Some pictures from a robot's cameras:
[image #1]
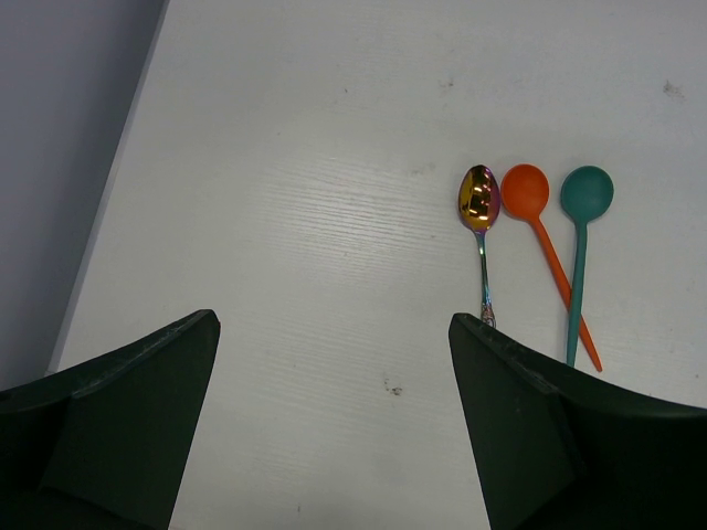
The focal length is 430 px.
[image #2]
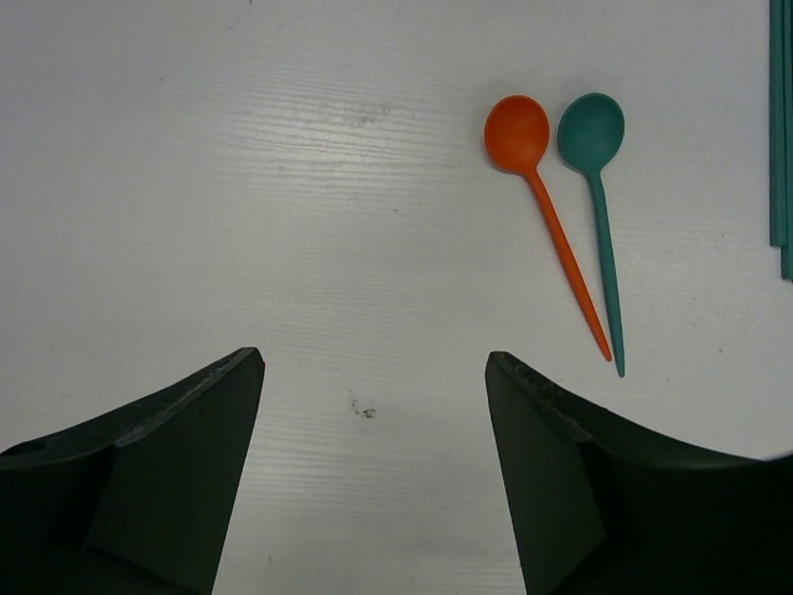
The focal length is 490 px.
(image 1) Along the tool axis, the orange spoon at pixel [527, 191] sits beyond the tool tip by 7.5 inches.
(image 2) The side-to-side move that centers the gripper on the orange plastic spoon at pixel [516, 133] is 3.1 inches right.
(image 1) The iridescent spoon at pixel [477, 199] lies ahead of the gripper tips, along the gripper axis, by 7.2 inches.
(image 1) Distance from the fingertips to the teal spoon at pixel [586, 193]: 11.4 inches.
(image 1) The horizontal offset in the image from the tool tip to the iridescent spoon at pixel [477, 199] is 4.2 inches right.
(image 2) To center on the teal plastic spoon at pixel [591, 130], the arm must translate right.
